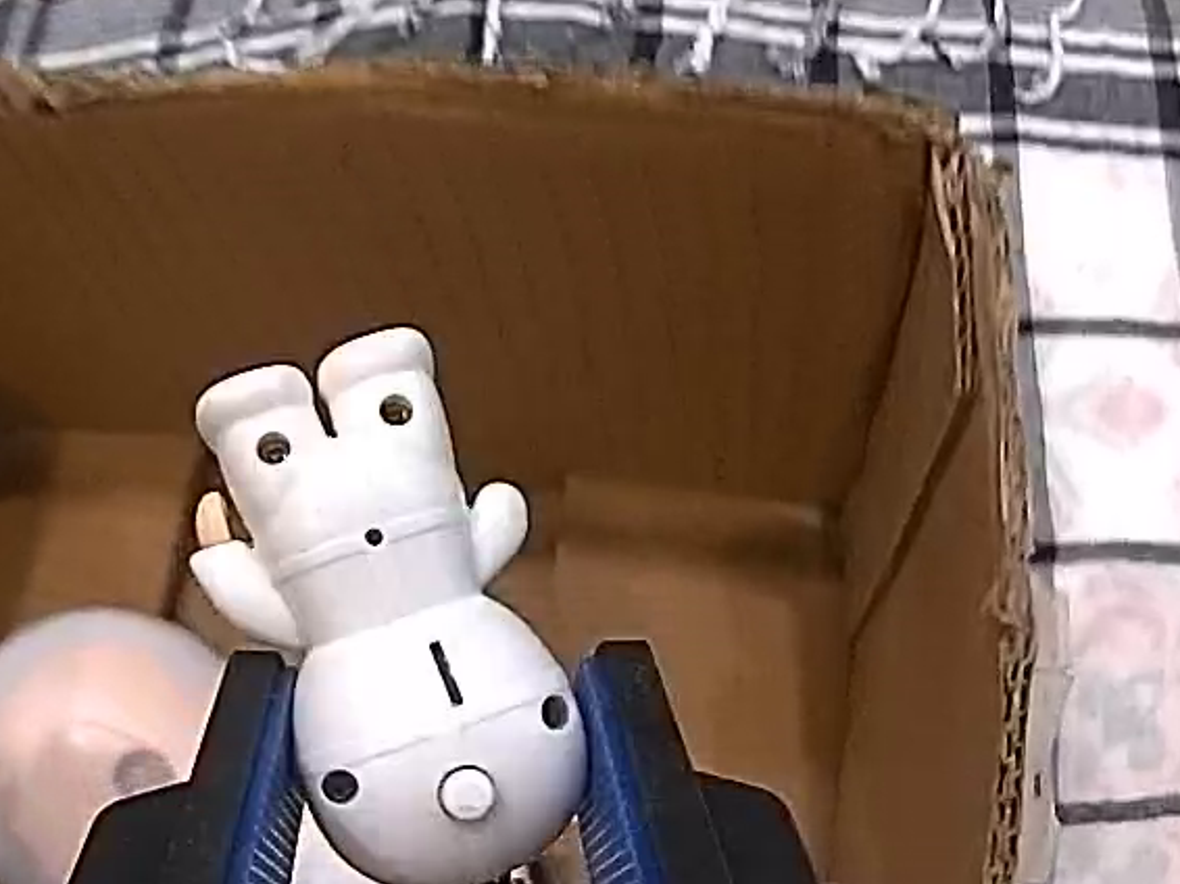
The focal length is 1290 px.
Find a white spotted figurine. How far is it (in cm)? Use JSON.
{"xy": [440, 749], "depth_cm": 10.1}
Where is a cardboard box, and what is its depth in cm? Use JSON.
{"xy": [720, 317], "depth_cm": 21.5}
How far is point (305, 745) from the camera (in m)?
0.107
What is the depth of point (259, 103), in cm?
18.6
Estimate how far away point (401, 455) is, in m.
0.113
